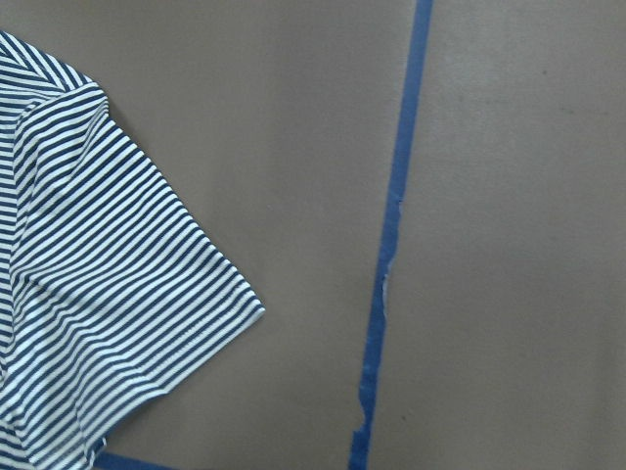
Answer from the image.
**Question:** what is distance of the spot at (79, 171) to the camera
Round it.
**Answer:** 11 in

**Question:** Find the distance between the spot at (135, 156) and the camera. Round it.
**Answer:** 12 in

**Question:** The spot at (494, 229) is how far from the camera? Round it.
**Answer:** 10 in

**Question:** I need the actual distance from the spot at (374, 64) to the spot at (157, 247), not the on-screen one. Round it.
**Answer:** 7 in

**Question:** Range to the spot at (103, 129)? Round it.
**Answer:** 12 in

